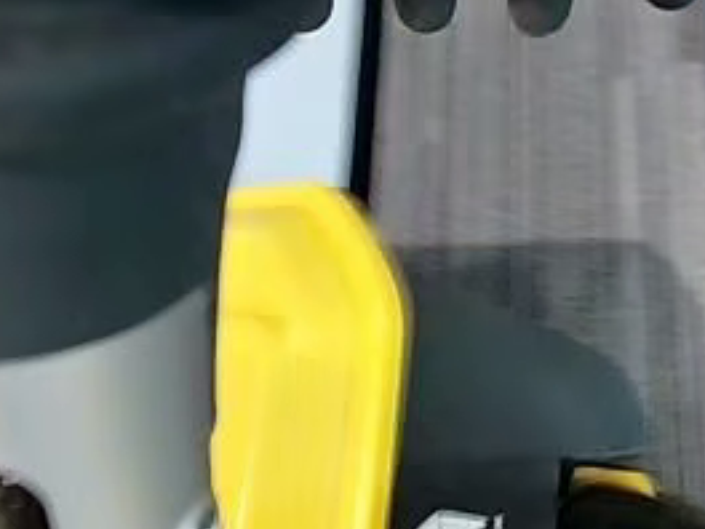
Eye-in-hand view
Q1. Who's farther from the camera here, point (519, 207) or point (132, 380)?
A1. Point (519, 207).

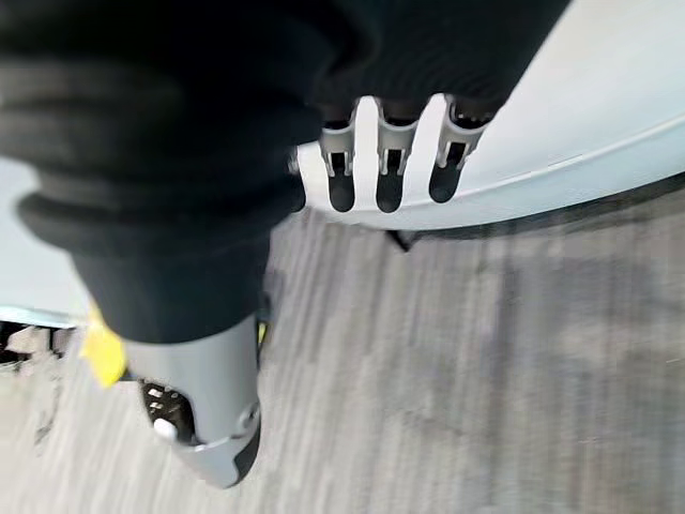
Q2. Who's farther from the camera here, point (170, 465) or point (438, 386)?
A2. Point (170, 465).

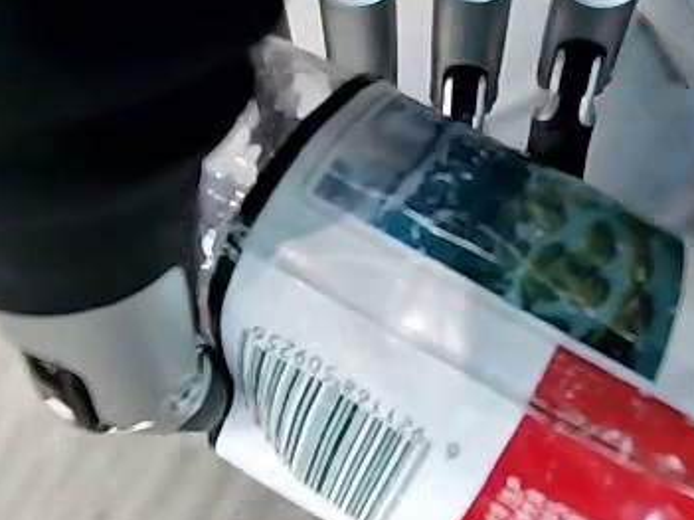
Q3. Who's farther from the camera here, point (273, 22) or point (252, 360)?
A3. Point (252, 360).

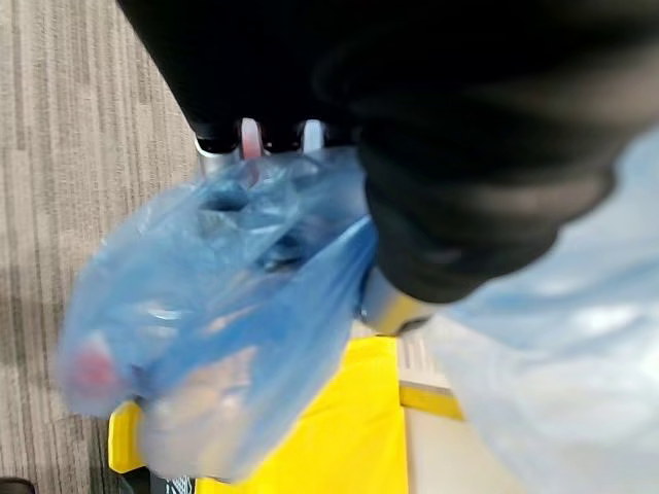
Q4. Who's farther from the camera here, point (426, 278) or point (15, 431)?
A4. Point (15, 431).

